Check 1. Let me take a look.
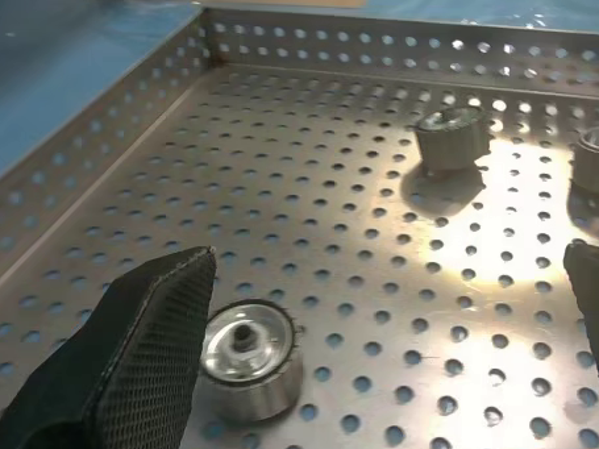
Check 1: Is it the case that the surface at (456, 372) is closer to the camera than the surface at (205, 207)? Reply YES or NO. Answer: YES
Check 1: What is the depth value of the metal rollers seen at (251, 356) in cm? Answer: roughly 16.8 cm
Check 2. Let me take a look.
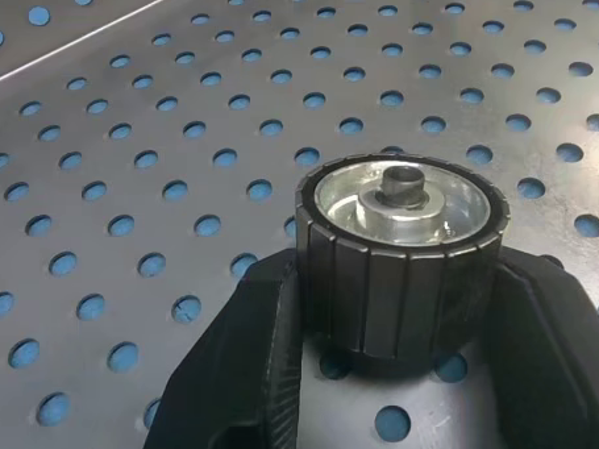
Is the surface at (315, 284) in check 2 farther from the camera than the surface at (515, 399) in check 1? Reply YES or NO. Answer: NO
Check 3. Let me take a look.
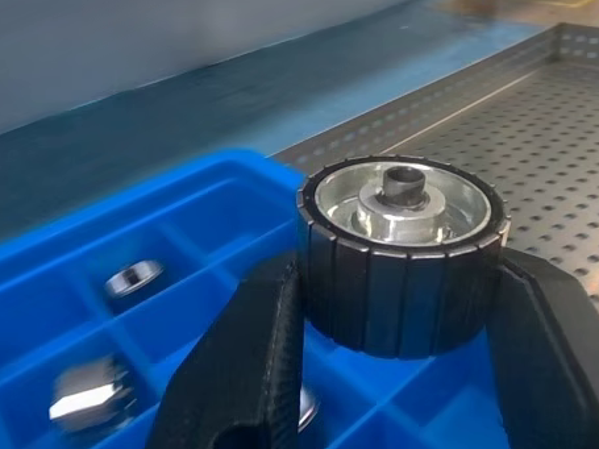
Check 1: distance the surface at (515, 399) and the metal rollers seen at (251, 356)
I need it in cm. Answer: roughly 8.9 cm
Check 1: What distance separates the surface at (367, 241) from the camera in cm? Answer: roughly 23.2 cm
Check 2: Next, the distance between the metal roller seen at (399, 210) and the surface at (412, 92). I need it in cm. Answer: roughly 6.9 cm
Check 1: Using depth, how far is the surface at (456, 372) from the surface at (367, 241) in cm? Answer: roughly 7.3 cm
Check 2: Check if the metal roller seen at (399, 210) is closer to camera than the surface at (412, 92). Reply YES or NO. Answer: YES
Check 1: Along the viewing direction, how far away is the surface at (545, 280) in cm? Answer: roughly 20.5 cm
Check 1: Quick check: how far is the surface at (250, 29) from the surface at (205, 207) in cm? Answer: roughly 16.7 cm
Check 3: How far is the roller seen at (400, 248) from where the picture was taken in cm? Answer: roughly 7.6 cm
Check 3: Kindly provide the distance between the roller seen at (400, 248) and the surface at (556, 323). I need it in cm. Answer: roughly 2.3 cm
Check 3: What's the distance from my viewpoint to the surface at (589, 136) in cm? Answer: roughly 40.7 cm
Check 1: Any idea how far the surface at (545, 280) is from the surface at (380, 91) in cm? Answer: roughly 17.5 cm
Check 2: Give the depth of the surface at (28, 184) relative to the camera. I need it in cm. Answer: roughly 14.6 cm
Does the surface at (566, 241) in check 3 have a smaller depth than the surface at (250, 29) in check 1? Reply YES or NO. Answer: YES
